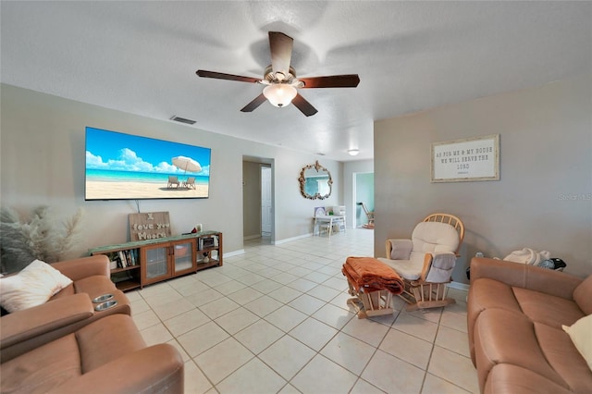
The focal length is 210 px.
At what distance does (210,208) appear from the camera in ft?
12.6

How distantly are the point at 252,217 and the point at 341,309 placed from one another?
414 cm

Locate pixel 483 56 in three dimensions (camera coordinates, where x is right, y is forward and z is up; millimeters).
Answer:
(1570, 1737, 1174)

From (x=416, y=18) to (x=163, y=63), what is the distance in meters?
2.02

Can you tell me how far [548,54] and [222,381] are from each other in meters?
3.52

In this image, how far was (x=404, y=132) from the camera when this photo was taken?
120 inches

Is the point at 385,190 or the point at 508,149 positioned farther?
the point at 385,190

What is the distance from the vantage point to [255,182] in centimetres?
596

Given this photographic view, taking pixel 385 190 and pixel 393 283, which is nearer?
pixel 393 283

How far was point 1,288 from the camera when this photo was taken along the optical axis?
130 centimetres

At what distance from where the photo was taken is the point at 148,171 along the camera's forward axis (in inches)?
117

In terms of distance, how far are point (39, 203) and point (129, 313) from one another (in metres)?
2.03

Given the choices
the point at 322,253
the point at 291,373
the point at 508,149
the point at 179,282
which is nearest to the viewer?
the point at 291,373

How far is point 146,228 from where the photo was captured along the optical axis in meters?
3.03

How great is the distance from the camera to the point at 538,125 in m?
2.22

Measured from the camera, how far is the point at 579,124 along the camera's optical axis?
6.74 feet

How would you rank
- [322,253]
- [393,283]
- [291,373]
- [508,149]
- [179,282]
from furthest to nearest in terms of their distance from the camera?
1. [322,253]
2. [179,282]
3. [508,149]
4. [393,283]
5. [291,373]

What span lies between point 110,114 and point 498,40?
414 centimetres

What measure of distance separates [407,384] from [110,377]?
1.61 metres

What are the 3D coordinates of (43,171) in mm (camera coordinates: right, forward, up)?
(-2840, 2336, 287)

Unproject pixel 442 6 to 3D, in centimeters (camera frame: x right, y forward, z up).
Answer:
(90, 128, 117)

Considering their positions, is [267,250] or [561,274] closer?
[561,274]

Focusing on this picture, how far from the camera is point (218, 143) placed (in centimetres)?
389
